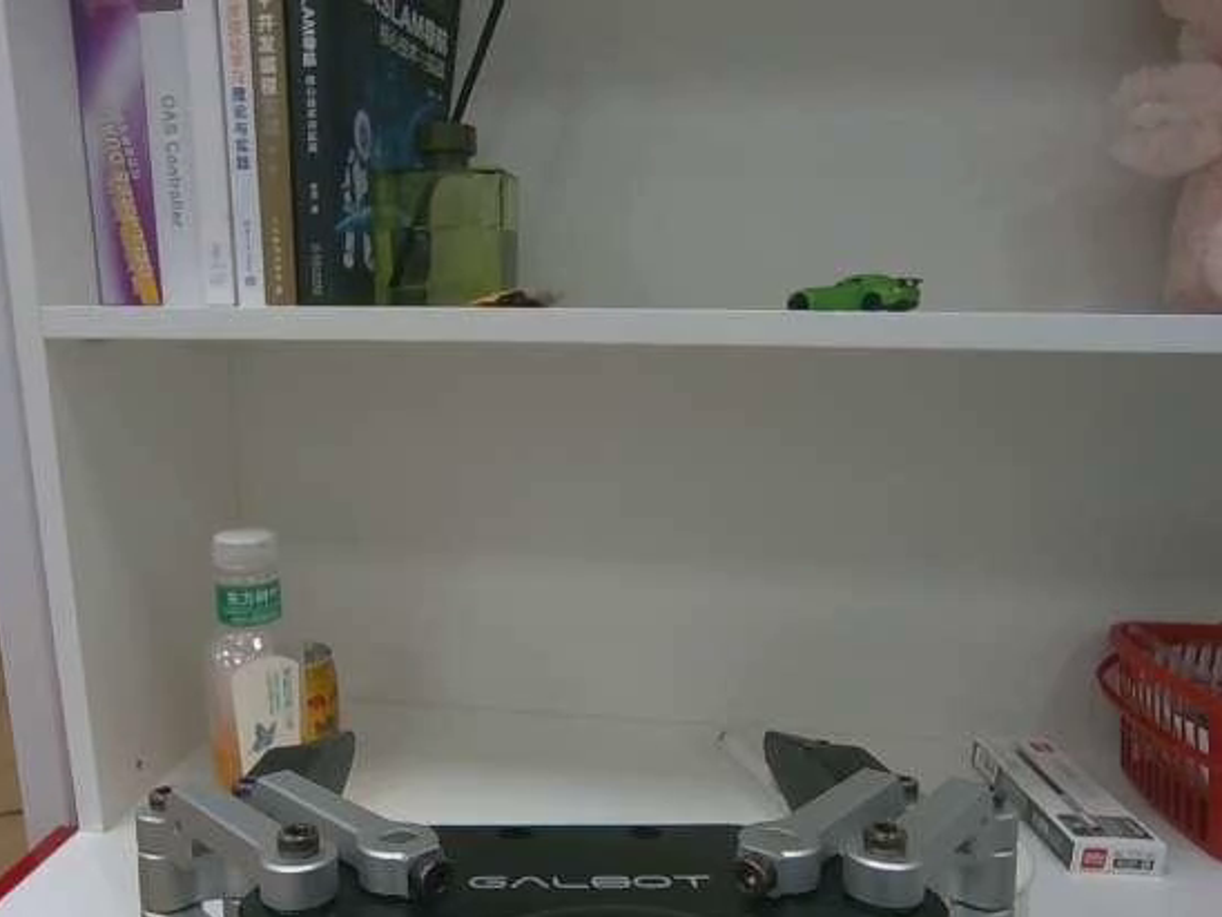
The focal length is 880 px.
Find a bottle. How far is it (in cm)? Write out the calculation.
Location: (447, 213)
Edge pixels: (373, 213), (516, 213)
Span in the image = 516 - 373 = 143 px
True span ≈ 9.5 cm
Depth = focal length · true span / span in the image = 880 · 9.5 / 143 = 58.5 cm
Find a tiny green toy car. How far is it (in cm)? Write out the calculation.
Location: (861, 291)
Edge pixels: (797, 291), (920, 293)
Span in the image = √((920 - 797)² + (293 - 291)²) = 123 px
True span ≈ 7.4 cm
Depth = focal length · true span / span in the image = 880 · 7.4 / 123 = 52.9 cm
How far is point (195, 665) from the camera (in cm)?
70.5
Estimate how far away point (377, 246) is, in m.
0.58
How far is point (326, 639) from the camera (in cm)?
79.6
